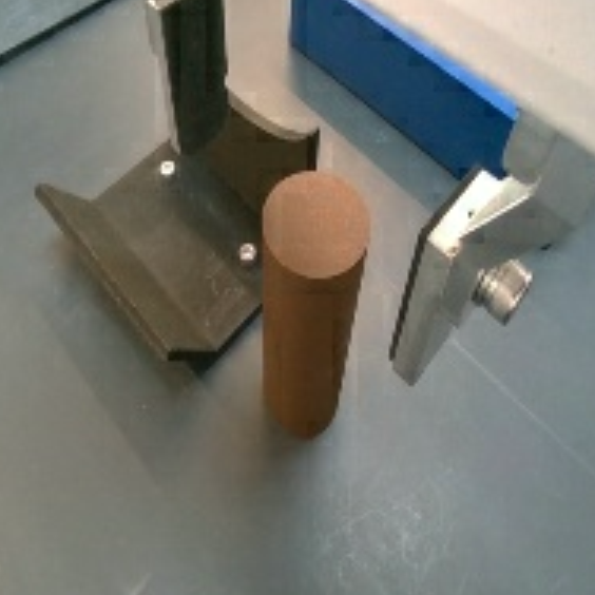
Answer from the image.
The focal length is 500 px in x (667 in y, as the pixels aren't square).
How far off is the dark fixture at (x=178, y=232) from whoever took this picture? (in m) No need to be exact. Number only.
0.30
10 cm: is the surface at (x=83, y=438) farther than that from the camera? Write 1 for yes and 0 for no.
1
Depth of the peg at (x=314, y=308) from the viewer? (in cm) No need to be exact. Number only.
18
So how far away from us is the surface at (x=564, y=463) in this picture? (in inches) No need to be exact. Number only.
10
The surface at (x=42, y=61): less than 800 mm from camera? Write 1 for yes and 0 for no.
1
